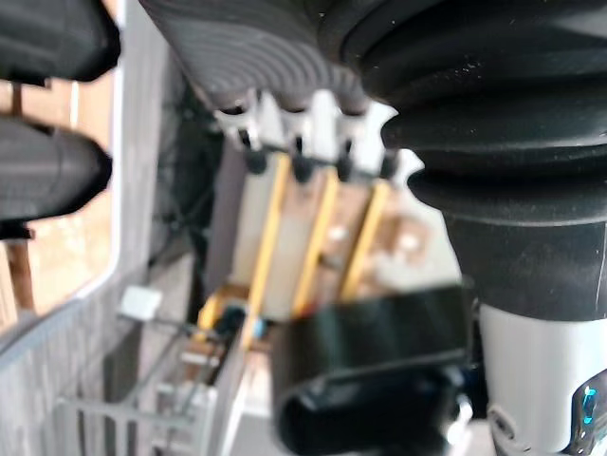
Please compute the straight-line distance between the spot at pixel 225,29 and the spot at pixel 299,18. In centimetres, please. Digits only. -> 4
What depth does the camera see the spot at pixel 539,382 at, in centimetres? Digits only. -> 12
Relative to the camera, is the spot at pixel 439,71 nearer than the spot at pixel 565,293? Write 1 for yes and 0 for no. -> 1
the depth at the spot at pixel 225,29, in centimetres? Digits only. -> 14
Estimate the camera's range to the spot at pixel 522,206. In centimetres, please. Digits only. -> 7
Out of the spot at pixel 442,208 and the spot at pixel 299,18, which is closer in? -> spot at pixel 442,208
